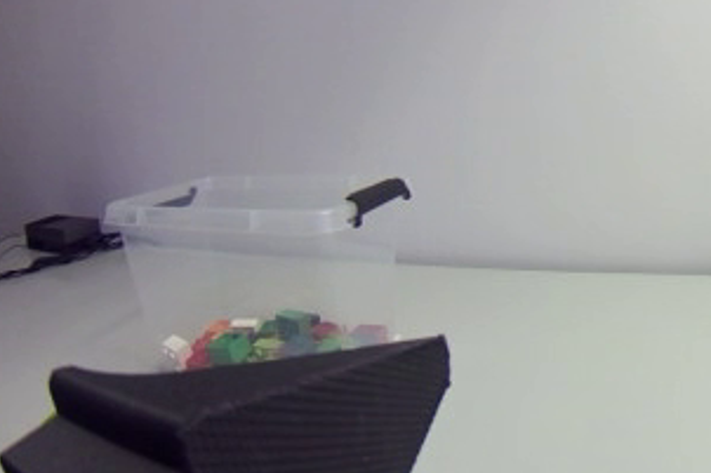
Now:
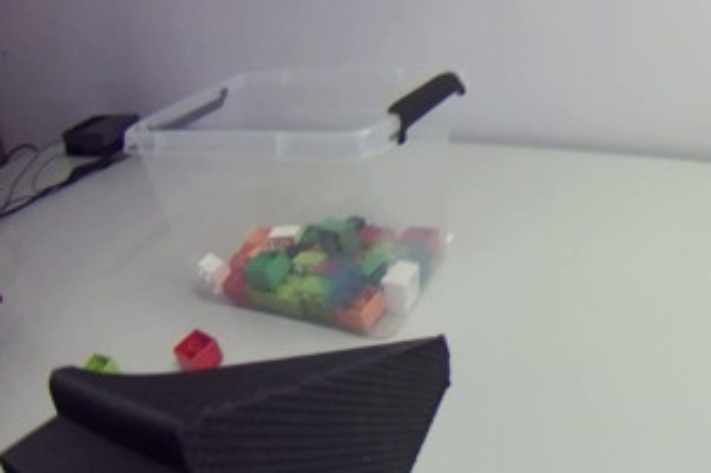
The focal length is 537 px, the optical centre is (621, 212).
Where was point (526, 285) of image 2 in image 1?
[468, 373]
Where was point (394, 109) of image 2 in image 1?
[351, 198]
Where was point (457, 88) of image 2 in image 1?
[403, 192]
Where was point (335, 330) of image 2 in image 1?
hidden
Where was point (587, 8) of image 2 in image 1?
[517, 133]
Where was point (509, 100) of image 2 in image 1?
[449, 221]
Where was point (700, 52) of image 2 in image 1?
[621, 169]
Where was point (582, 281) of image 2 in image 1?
[520, 367]
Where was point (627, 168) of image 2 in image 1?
[560, 279]
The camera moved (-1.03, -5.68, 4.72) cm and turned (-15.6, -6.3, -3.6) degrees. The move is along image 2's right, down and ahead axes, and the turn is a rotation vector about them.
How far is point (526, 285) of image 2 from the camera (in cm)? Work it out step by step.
Same point in image 1: (468, 373)
Lens distortion: too large to triangulate
Depth by eye ≈ 47.0 cm
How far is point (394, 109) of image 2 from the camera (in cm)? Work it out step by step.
Same point in image 1: (351, 198)
Lens distortion: too large to triangulate
Depth by eye ≈ 32.2 cm
